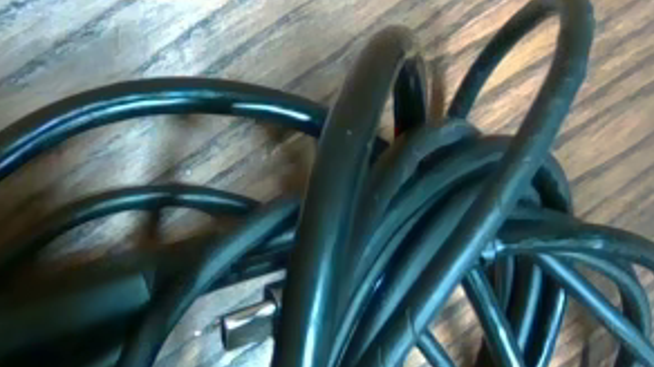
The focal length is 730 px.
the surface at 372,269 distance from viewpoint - 98mm
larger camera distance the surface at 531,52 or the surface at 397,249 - the surface at 531,52
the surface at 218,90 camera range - 109mm
